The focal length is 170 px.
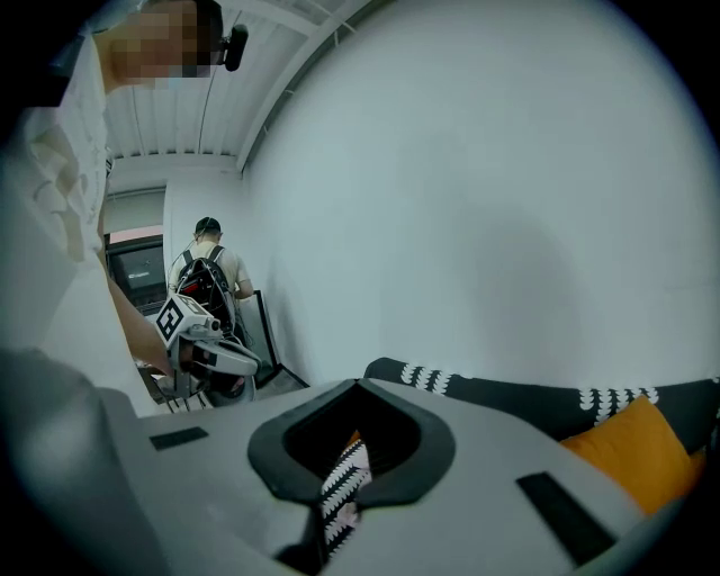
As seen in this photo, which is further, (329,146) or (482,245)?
(329,146)

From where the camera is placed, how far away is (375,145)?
1.852 feet

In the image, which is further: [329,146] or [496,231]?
[329,146]

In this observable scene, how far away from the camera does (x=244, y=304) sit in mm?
1477

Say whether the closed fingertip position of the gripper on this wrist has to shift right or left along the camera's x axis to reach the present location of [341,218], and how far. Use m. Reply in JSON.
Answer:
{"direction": "left", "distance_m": 0.084}

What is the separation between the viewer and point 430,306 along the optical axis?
543mm

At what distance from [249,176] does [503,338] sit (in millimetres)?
2591

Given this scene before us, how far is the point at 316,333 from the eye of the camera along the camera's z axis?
3.354ft

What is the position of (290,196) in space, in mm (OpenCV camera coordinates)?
(-480, -636, 1024)

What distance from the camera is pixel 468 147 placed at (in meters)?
0.360

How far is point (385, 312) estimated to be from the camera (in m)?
0.668

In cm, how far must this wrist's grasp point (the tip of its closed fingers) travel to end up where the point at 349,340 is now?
75.5

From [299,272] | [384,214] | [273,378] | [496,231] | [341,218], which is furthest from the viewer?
[273,378]

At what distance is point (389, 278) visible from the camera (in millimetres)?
633

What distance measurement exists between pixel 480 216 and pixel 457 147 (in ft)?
0.748

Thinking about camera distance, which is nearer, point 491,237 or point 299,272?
point 491,237

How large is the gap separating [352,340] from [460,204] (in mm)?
718

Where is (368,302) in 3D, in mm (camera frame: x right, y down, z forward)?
(31, 55, 717)

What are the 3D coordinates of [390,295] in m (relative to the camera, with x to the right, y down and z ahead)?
(0.115, 0.024, 0.642)

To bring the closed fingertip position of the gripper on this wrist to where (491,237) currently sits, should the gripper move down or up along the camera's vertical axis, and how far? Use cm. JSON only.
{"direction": "up", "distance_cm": 19.3}

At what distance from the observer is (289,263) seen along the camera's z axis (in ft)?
3.709

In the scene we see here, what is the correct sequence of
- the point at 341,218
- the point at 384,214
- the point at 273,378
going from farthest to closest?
the point at 273,378, the point at 341,218, the point at 384,214

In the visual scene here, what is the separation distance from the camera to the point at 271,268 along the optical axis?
1.354 meters

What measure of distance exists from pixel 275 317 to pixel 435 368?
1411mm

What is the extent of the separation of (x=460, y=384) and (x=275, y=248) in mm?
1445

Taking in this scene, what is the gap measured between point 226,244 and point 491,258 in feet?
7.161

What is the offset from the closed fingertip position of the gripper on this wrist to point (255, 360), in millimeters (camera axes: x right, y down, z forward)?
(-153, 56, 116)
